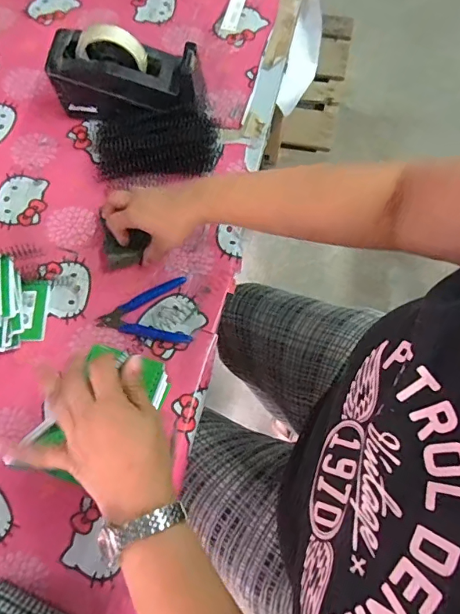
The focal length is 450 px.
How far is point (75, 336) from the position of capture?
0.571 m

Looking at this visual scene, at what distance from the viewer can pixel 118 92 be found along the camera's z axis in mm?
620

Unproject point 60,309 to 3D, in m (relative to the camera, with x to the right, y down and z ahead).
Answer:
(-0.218, 0.003, 0.583)

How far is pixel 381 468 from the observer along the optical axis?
264 millimetres

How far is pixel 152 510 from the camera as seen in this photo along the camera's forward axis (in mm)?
341

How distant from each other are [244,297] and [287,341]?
0.119 meters

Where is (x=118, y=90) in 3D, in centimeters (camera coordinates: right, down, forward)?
(-15.2, -29.3, 61.9)

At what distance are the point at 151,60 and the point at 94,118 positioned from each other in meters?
0.118

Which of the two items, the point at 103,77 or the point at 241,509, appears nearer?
the point at 241,509

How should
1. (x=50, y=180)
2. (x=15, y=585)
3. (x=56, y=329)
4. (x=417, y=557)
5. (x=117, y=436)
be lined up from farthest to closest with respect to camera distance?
(x=50, y=180) → (x=56, y=329) → (x=15, y=585) → (x=117, y=436) → (x=417, y=557)

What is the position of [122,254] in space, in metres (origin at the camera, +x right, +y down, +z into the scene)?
(-0.138, -0.067, 0.583)

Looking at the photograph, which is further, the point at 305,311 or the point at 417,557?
the point at 305,311

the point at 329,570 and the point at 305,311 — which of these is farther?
the point at 305,311

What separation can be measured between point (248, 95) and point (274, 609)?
0.667m

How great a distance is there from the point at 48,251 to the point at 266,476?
403mm

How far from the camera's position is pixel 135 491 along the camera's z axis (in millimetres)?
343

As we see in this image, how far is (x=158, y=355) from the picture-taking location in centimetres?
56.7

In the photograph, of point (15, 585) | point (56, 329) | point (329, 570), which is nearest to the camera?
point (329, 570)

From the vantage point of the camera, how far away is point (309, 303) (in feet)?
2.192

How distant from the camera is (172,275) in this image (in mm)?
594

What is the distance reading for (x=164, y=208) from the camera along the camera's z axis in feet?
1.651

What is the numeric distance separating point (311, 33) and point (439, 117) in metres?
0.582

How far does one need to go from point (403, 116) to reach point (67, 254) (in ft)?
4.239
